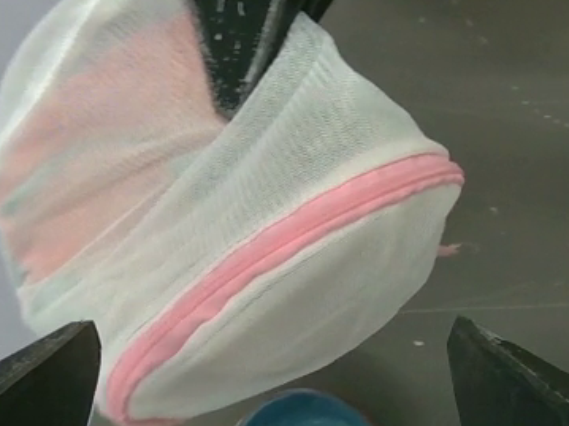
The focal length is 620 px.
Q: How far away does the laundry bag at <229, 235> sit from the point where this was shot in meters? Roughly is fine.
A: Around 0.19 m.
Q: Give the depth of the point at <156, 81> relative to the camera. [meters] Roughly is fine.
A: Its depth is about 0.22 m.
Q: Order the point at <343, 395> and the point at <230, 265> by distance to the camera: which is closest?
A: The point at <230, 265> is the nearer one.
Q: Let me know the depth of the point at <2, 270>. [meters] Roughly is fine.
A: Estimated at 0.54 m.
Q: Tell me which of the point at <473, 110> and the point at <360, 87> sits nearer to the lens.
A: The point at <360, 87>, I think.
Q: Estimate the distance from the camera to the point at <186, 407>. [meters] Roughly is fine.
A: 0.20 m or so.
